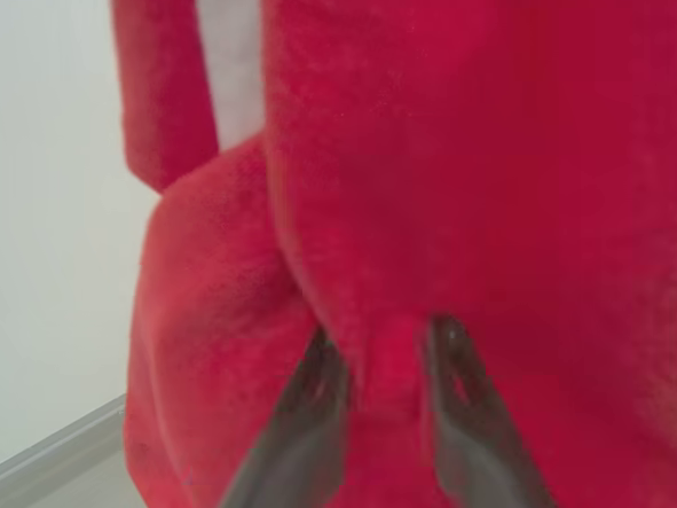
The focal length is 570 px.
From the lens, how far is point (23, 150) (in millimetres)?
570

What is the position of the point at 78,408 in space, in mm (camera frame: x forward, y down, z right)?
(650, 176, -292)

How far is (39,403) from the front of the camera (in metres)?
0.625

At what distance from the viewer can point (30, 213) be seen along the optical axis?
58.6cm

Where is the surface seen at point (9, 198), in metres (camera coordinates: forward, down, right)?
(0.571, -0.050, -0.308)

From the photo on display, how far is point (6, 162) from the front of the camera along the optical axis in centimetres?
56.3

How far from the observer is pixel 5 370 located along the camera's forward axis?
23.52 inches

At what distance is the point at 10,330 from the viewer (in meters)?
0.595

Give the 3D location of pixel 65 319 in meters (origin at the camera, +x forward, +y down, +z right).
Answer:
(0.626, 0.071, -0.288)

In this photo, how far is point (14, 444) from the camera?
614 mm

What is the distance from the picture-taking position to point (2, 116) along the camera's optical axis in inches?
21.83

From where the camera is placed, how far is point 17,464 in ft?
1.993
